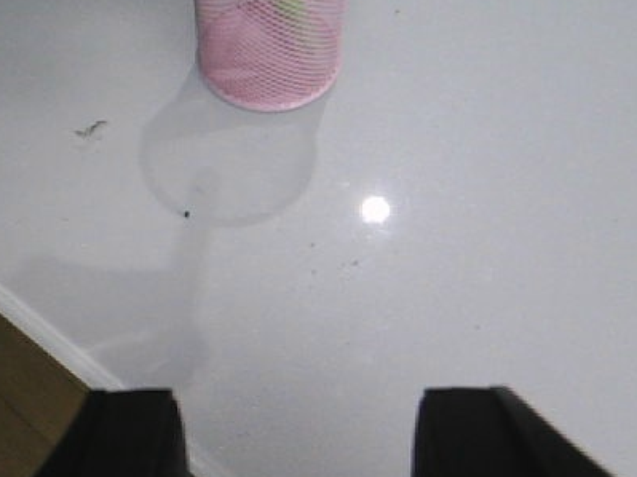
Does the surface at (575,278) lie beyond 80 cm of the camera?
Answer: no
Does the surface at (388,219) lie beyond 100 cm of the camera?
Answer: no
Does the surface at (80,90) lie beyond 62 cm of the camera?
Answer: no
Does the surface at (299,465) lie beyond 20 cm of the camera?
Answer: yes
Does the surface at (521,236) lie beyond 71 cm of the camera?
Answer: no
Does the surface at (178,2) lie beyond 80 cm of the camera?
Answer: no
